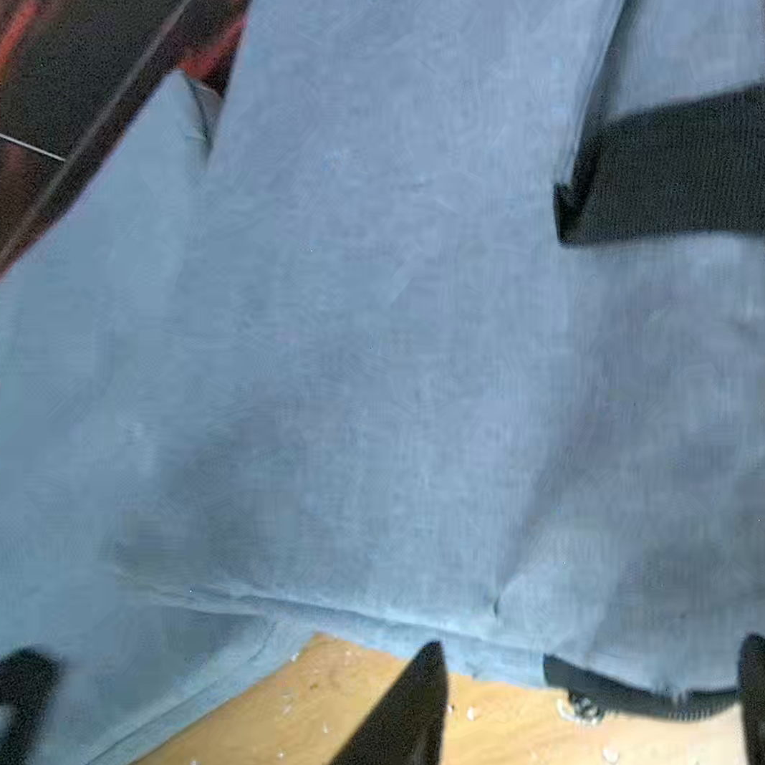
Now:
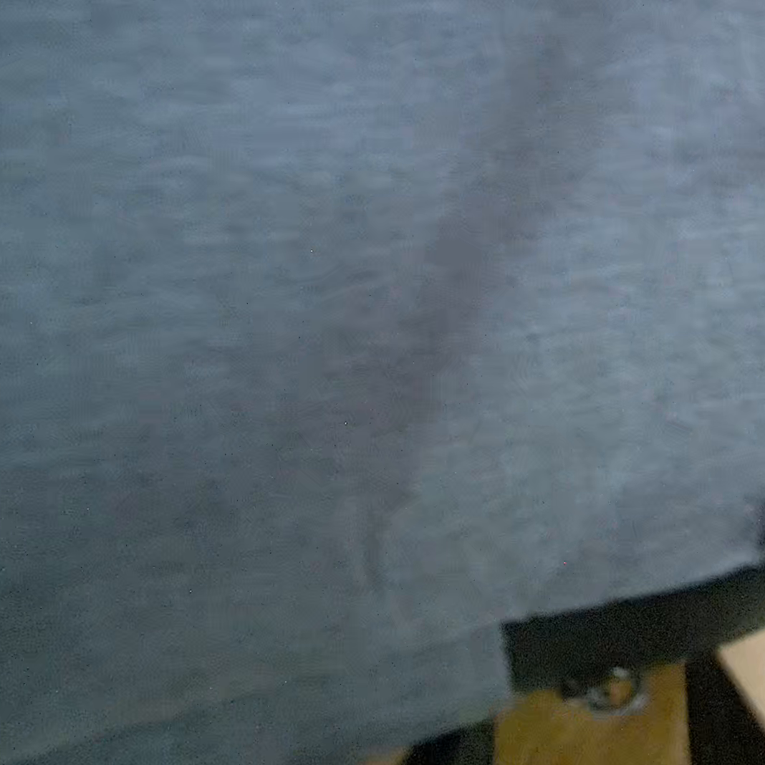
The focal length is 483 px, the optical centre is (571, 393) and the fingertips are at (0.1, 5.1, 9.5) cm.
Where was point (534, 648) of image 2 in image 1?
[552, 669]
